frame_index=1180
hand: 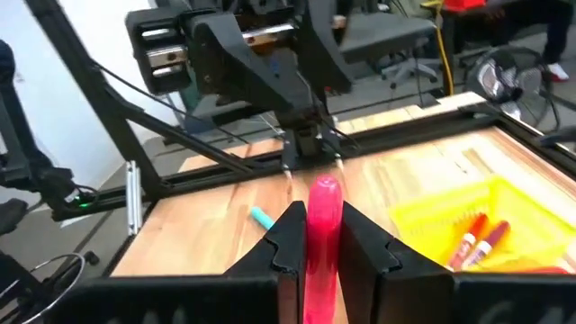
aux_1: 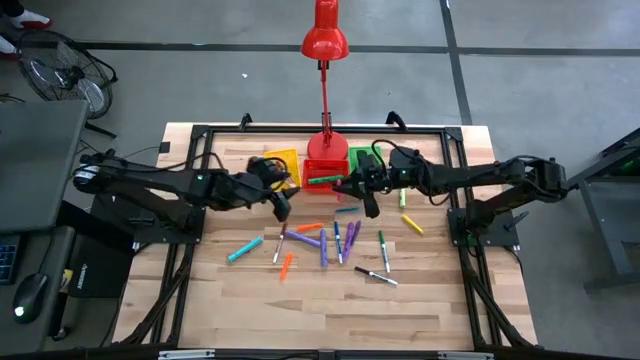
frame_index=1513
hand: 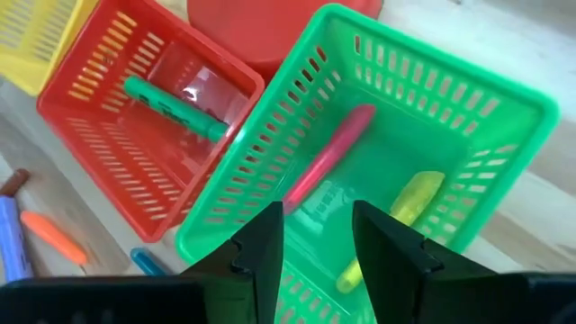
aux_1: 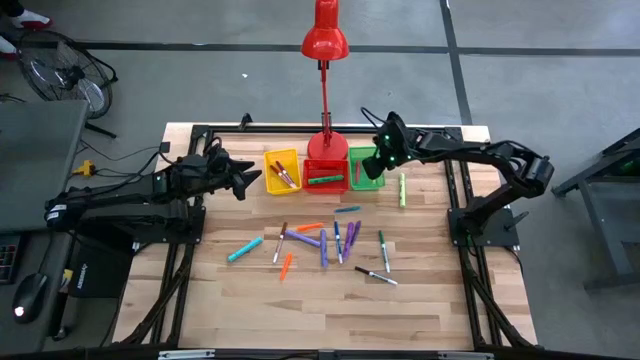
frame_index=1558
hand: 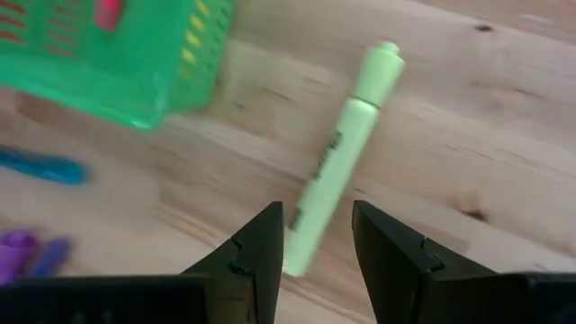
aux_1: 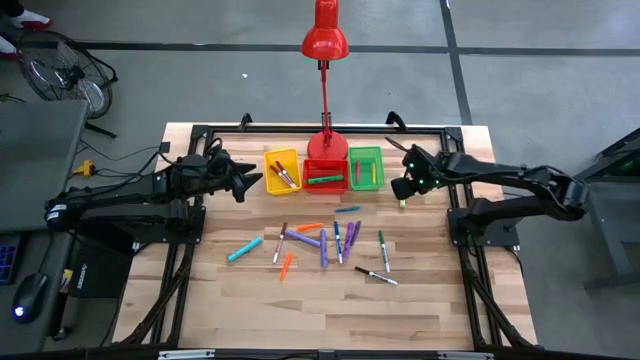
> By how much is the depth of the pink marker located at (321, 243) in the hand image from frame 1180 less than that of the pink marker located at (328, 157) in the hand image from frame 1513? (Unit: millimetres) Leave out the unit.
94
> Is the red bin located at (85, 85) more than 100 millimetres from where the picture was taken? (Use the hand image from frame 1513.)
Yes
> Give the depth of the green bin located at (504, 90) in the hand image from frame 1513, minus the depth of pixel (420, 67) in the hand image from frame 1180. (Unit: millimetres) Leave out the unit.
-3131
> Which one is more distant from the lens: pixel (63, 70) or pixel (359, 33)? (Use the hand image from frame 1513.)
pixel (63, 70)
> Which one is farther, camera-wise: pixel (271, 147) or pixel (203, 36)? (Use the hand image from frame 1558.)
pixel (271, 147)
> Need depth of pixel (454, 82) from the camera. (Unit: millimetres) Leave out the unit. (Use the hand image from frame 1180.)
2511
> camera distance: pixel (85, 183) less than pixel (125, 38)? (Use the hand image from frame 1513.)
No
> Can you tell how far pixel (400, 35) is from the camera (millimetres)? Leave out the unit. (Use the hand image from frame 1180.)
855
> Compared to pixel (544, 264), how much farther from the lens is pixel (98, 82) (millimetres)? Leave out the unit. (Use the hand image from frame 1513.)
82
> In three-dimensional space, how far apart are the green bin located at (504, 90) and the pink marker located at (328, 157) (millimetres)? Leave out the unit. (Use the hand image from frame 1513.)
94
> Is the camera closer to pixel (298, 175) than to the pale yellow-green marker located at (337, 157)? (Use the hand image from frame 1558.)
No
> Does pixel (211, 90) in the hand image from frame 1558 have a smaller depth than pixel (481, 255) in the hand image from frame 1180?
Yes
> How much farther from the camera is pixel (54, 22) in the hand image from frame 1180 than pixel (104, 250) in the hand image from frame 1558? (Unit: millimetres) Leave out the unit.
286
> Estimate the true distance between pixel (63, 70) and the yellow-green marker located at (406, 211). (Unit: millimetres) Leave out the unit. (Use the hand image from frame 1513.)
255
